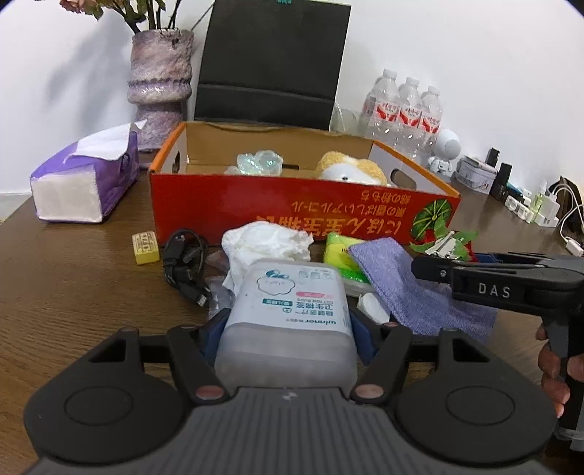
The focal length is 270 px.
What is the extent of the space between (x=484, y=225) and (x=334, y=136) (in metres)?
0.33

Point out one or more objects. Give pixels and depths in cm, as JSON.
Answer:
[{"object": "cotton bud box", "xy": [288, 322], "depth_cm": 11.8}, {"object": "red cardboard box", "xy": [292, 208], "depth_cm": 23.6}]

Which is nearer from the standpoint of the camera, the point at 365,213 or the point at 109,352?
the point at 109,352

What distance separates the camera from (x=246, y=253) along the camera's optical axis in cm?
19.7

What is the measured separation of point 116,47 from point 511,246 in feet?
3.08

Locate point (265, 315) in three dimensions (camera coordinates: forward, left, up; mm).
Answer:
(120, 11, -31)

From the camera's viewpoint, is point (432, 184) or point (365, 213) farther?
point (432, 184)

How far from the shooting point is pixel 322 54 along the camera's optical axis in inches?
15.98

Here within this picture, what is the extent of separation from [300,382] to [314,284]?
0.06 metres

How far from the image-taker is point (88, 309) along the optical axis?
15.8 cm

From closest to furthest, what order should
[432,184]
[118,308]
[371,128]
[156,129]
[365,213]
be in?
[118,308]
[365,213]
[432,184]
[156,129]
[371,128]

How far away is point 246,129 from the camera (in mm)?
395

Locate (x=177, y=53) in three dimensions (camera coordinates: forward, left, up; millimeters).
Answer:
(380, 208, 355)

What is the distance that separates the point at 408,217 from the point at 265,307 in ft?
0.69

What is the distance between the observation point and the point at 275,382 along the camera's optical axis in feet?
0.32

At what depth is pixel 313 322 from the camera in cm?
11.8

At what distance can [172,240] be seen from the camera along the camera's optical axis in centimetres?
21.1

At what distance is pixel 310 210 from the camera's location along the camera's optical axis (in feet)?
0.79
